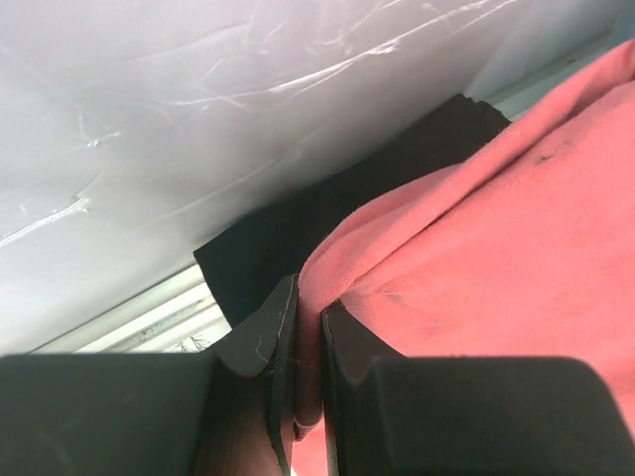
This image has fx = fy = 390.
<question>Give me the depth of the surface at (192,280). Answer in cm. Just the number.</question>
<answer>28.3</answer>
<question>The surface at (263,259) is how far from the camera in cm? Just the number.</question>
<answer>24.9</answer>
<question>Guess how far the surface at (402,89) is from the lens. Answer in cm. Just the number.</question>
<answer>18.3</answer>
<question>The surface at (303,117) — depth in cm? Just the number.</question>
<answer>15.7</answer>
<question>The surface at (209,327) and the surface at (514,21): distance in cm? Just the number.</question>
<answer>24.7</answer>
